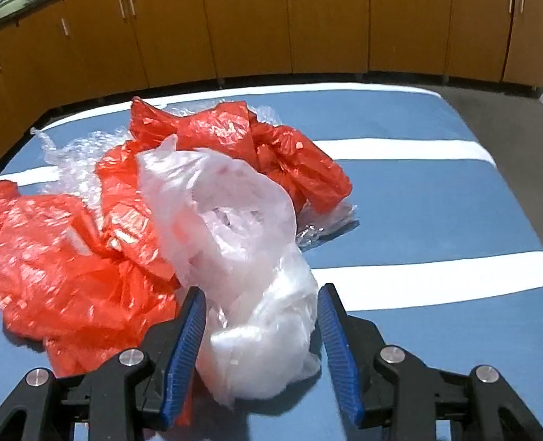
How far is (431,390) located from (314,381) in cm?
8.9

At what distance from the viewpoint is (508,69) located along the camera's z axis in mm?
1285

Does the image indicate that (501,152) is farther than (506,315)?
Yes

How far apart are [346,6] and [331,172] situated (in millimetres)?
1410

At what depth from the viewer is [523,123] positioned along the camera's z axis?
1192 millimetres

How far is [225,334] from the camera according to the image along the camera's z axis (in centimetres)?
10.9

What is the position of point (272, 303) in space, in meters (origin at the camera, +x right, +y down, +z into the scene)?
(0.001, 0.029, 0.111)

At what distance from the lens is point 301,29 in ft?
4.301

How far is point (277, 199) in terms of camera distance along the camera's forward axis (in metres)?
0.124

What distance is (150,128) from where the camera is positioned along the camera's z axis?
0.561 ft

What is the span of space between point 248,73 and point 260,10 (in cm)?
32.8

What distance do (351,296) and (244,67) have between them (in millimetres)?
1515

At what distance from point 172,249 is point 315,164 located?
10.4 centimetres

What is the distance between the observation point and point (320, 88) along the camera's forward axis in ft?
1.174

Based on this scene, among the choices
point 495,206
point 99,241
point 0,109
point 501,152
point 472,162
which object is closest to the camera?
point 99,241

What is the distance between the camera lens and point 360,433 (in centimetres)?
12.0

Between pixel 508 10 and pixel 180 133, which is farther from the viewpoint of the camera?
pixel 508 10

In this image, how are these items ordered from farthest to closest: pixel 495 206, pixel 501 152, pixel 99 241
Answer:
pixel 501 152 → pixel 495 206 → pixel 99 241

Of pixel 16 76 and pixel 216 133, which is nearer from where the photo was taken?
pixel 216 133

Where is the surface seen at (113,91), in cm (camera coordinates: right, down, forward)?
(-86.7, -70.7, 155.0)

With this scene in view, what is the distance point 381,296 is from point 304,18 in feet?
4.764

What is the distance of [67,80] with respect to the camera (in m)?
1.476

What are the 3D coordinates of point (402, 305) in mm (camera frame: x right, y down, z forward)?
(71, 46, 164)
